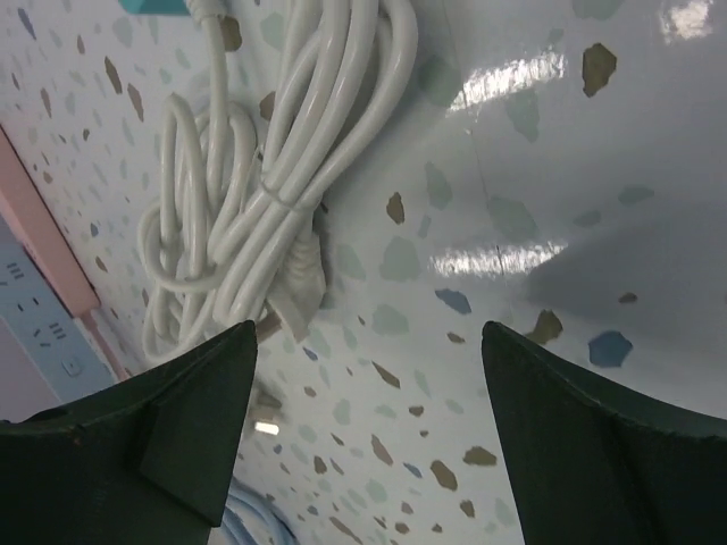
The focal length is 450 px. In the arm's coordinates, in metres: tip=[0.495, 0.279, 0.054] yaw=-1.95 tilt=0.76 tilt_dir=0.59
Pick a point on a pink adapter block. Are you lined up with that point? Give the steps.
Pink adapter block: at (24, 210)
Spot straight below the gripper: (435, 285)
Offset right in the image ≈ -0.426 m
Offset up in the image ≈ -0.046 m (measured in the arm's xy plane; from this camera angle, the point appears above the landing spot)
Image right, in the arm's axes = (cos(yaw), sin(yaw)) = (cos(-1.95), sin(-1.95)) = (-0.370, -0.929)
Image up, in the arm's axes = (-sin(yaw), cos(yaw)) = (0.929, -0.370)
Move = offset right × image right + offset up × image up = -0.426 × (-0.370, -0.929) + (-0.046) × (0.929, -0.370) = (0.115, 0.413) m
New position = tip + move = (0.495, 0.279) + (0.115, 0.413) = (0.610, 0.692) m
Distance to move = √(0.115² + 0.413²) = 0.429 m
Lined up (within 0.02 m)? 0.429 ≥ 0.02, so no
